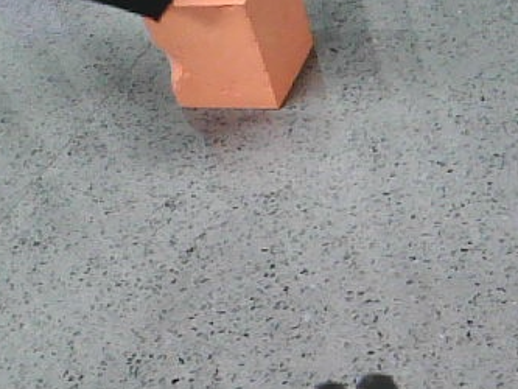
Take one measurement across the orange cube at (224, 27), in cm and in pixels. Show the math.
Actual size ≈ 8.5 cm
Edges: (150, 31), (308, 24)
Size in the image = √((308 − 150)² + (31 − 24)²) = 158 px
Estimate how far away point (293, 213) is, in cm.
34.2
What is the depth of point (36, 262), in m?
0.353
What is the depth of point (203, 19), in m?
0.369
